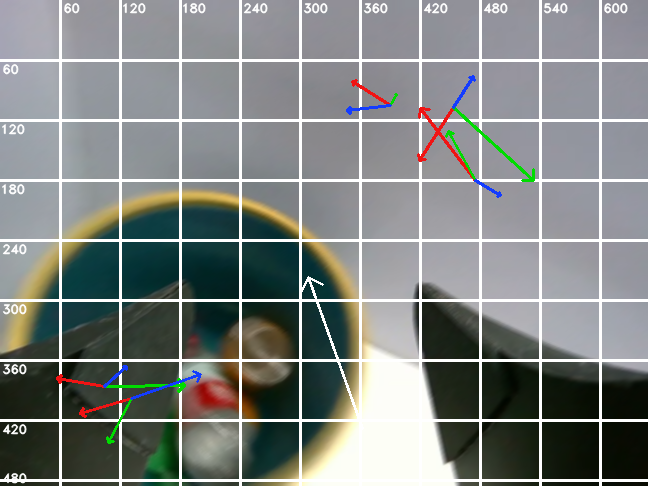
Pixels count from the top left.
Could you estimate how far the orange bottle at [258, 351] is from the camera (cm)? 41.2
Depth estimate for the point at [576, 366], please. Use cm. 7.2
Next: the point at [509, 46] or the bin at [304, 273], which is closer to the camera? point at [509, 46]
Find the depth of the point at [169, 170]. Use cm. 47.6
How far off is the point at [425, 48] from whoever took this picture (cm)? 30.9
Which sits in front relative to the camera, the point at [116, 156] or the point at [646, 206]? point at [646, 206]
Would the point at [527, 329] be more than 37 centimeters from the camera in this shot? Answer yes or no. Yes.
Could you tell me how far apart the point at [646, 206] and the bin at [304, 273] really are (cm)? 31.5
